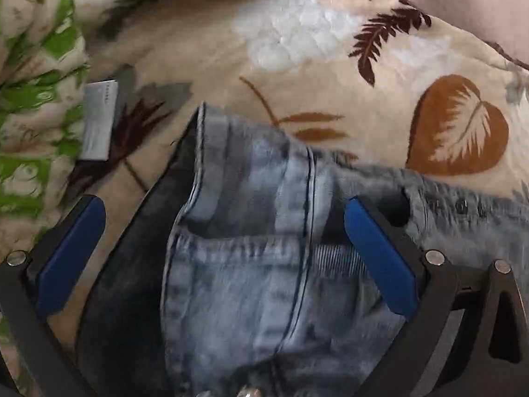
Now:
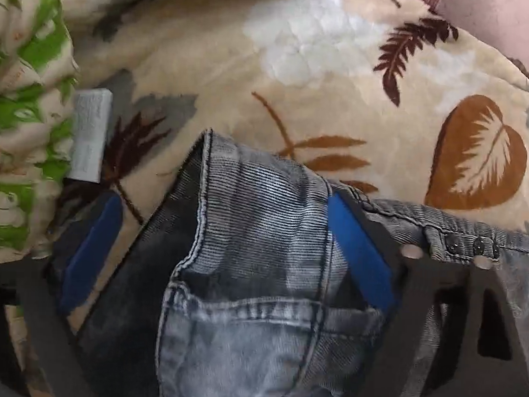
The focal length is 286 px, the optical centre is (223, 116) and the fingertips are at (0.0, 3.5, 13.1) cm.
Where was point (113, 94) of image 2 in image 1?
[119, 84]
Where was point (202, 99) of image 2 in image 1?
[196, 85]
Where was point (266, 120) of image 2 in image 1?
[253, 100]
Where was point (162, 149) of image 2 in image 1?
[163, 128]
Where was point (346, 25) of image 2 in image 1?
[322, 18]
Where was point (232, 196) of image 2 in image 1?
[224, 152]
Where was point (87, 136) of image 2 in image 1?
[96, 120]
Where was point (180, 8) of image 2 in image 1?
[175, 10]
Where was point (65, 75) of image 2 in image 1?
[79, 64]
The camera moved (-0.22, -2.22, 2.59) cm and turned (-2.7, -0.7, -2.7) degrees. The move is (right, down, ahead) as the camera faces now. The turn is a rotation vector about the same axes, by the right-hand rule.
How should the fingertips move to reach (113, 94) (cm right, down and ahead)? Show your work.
In image 1: (119, 84)
Lens distortion: small
Without the rotation = (119, 84) rotated by (2.7, 0.7, 2.7) degrees = (124, 66)
Parallax in y = 66 − 94 = -28 px
Pixels from centre = 66 − 116 = -50 px
Depth = (focal length × move down − pixels from centre × move ahead) ÷ parallax = (286 × (-2.22) − (-50) × 2.59) ÷ (-28) = (-634.92 − (-129.5)) ÷ (-28) = -505.42 ÷ (-28) = 18.1 cm
Right of the camera ≈ -7.3 cm
Down from the camera ≈ -1.4 cm
From the fingertips = (right, down, depth) − fingertips = (-7.3, -1.4, 18.1) − (0.0, 3.5, 13.1) = (-7.3, -4.9, 5.0) cm
Would closing now pinch that exact spot? no
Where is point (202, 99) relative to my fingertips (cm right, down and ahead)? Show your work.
In image 1: (196, 85)
Lens distortion: small
Without the rotation = (196, 85) rotated by (2.7, 0.7, 2.7) degrees = (201, 70)
Parallax in y = 70 − 99 = -29 px
Pixels from centre = 70 − 116 = -46 px
Depth = (focal length × move down − pixels from centre × move ahead) ÷ parallax = (286 × (-2.22) − (-46) × 2.59) ÷ (-29) = (-634.92 − (-119.14)) ÷ (-29) = -515.78 ÷ (-29) = 17.8 cm
Right of the camera = (x − centre x) × depth ÷ focal length = (202 − 223) × 17.8 ÷ 286 = -1.3 cm
Down from the camera = (y − centre y) × depth ÷ focal length = (99 − 116) × 17.8 ÷ 286 = -1.1 cm
From the fingertips = (right, down, depth) − fingertips = (-1.3, -1.1, 17.8) − (0.0, 3.5, 13.1) = (-1.3, -4.6, 4.7) cm
Would closing now pinch that exact spot? no
